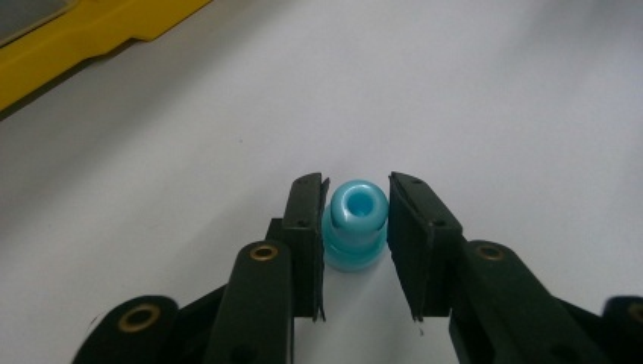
sensor-to-spot at pixel (216, 229) distance: 13 cm
sensor-to-spot at pixel (62, 223) distance: 13 cm
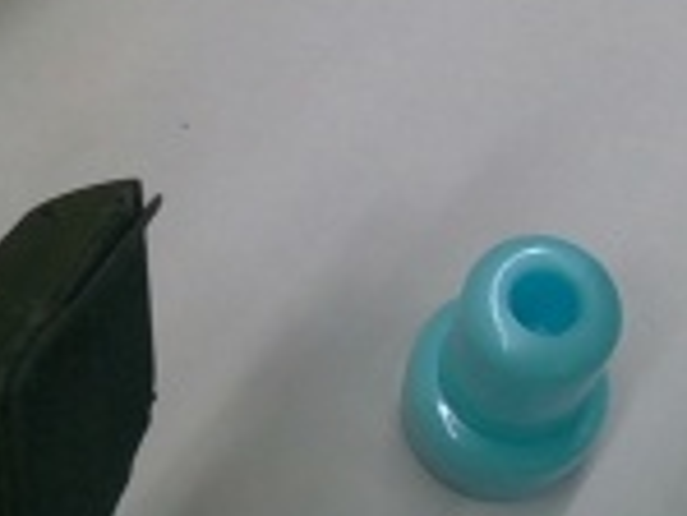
sensor-to-spot at pixel (500, 48) distance: 17 cm
sensor-to-spot at pixel (228, 228) distance: 15 cm
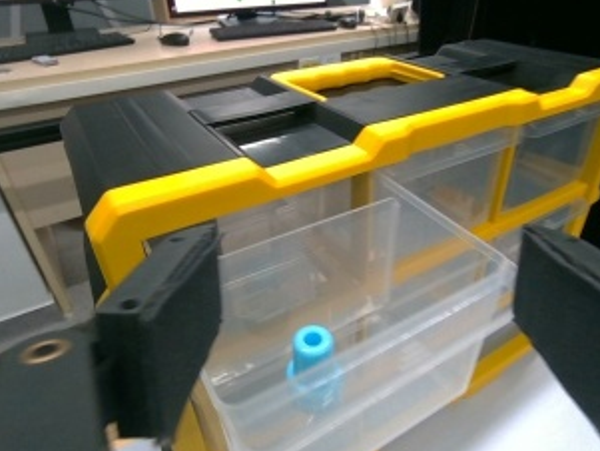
sensor-to-spot at pixel (108, 240) distance: 17 cm
sensor-to-spot at pixel (54, 296) distance: 137 cm
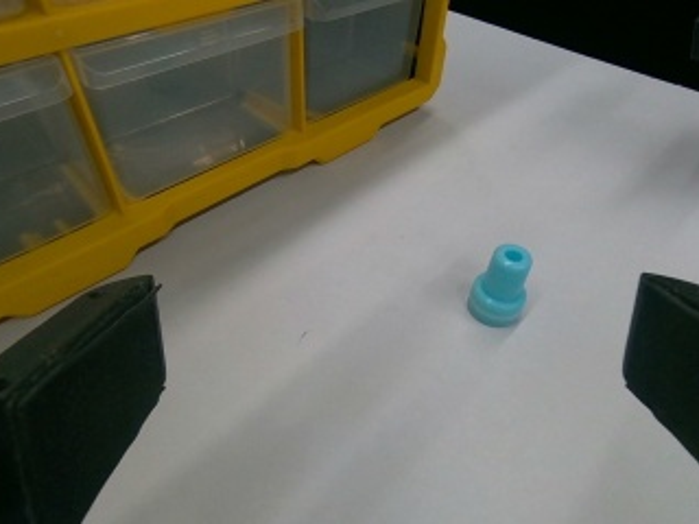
sensor-to-spot at pixel (354, 114) distance: 32 cm
sensor-to-spot at pixel (108, 201) distance: 23 cm
